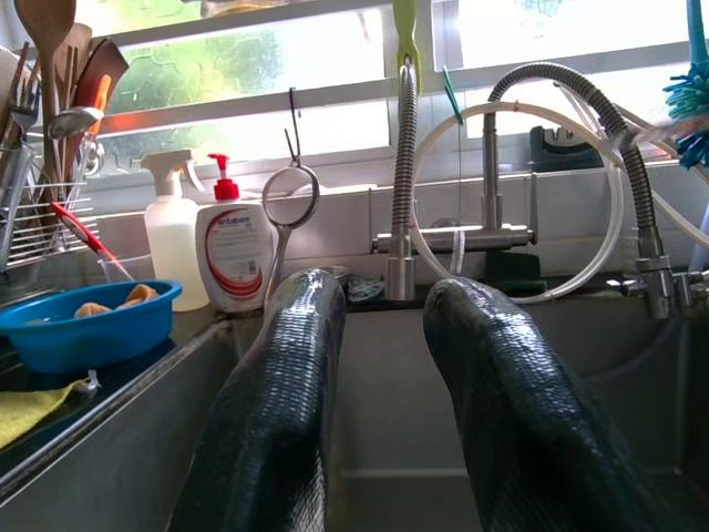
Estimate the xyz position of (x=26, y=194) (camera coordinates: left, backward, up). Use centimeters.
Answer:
(36.4, -48.9, 7.7)

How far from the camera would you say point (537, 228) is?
0.493 m

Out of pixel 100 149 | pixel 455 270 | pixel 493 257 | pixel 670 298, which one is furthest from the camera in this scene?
pixel 100 149

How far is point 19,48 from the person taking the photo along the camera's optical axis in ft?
1.997

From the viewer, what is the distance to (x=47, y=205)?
50.9 centimetres

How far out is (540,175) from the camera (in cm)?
51.2

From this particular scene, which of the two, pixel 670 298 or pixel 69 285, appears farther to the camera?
pixel 69 285

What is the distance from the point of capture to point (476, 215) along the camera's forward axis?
0.519 m

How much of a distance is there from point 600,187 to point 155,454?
21.10 inches

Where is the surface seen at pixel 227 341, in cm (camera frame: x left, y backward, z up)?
(15.2, -52.5, -9.1)

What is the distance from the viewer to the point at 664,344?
1.561 ft

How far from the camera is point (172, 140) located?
0.616 m

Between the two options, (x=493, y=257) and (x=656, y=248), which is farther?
(x=493, y=257)

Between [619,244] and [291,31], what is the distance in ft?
1.591

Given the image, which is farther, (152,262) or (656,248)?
(152,262)

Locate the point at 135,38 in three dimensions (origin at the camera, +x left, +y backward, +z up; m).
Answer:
(0.288, -0.579, 0.294)

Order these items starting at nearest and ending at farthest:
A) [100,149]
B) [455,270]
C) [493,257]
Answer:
[455,270] < [493,257] < [100,149]

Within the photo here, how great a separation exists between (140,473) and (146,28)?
0.535 metres

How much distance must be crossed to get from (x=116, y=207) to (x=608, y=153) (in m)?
0.598

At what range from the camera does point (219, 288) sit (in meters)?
0.531

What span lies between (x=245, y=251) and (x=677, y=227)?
0.461 metres

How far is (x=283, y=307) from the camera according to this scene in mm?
79
